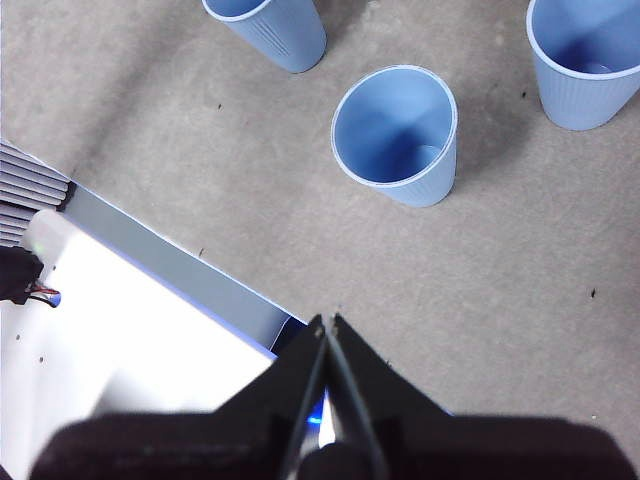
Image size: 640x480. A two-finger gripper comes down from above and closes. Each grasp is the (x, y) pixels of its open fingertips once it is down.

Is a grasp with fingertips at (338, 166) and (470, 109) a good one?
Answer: Yes

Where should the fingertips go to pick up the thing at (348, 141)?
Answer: [[338, 171], [461, 93]]

